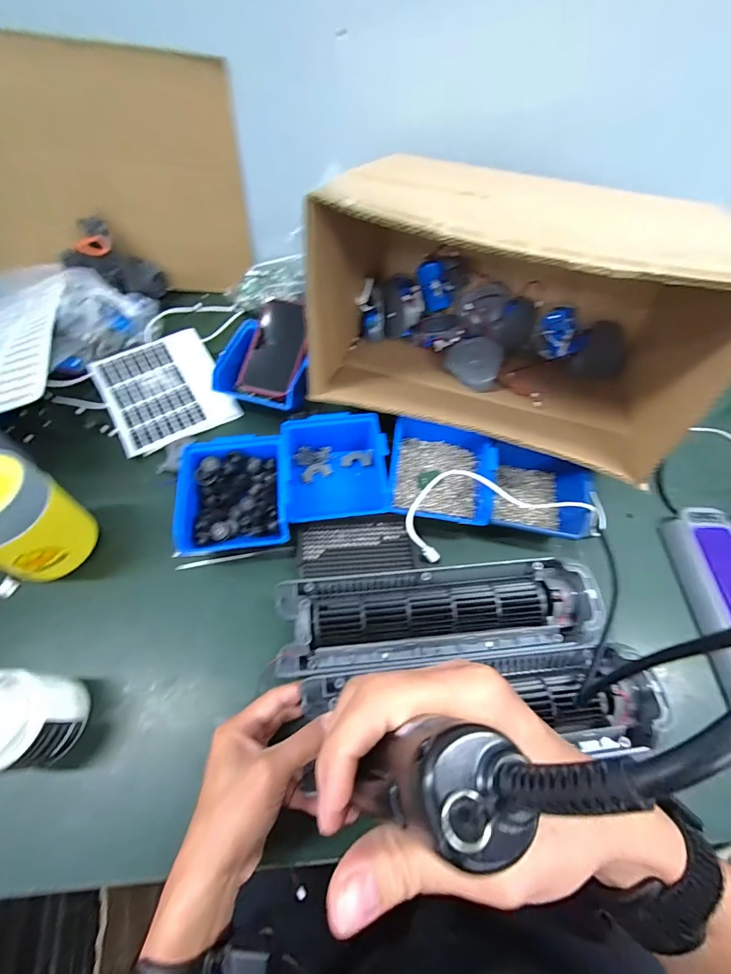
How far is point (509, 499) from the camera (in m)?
0.43
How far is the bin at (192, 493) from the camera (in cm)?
46.6
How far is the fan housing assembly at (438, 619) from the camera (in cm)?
39.7
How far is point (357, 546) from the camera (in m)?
0.45
